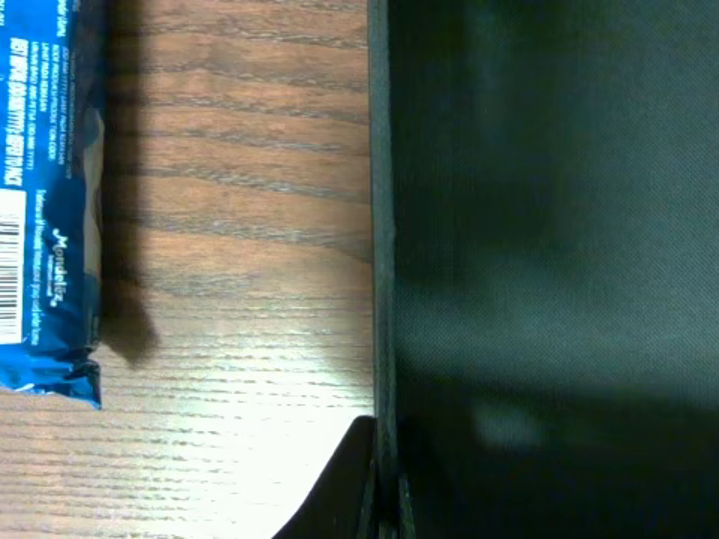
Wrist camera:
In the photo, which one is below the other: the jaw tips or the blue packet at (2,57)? the jaw tips
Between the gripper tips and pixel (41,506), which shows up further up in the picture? the gripper tips
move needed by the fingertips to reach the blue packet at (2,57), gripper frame 8.9 cm left, 6.7 cm up, 5.2 cm forward
